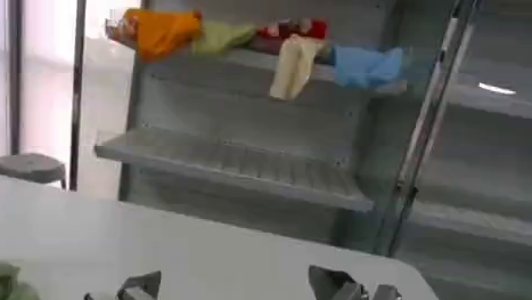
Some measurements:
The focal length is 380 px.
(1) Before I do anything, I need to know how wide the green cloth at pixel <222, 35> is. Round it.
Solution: roughly 0.08 m
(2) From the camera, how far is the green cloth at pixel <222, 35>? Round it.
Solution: roughly 1.03 m
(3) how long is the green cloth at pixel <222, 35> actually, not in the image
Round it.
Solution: roughly 0.14 m
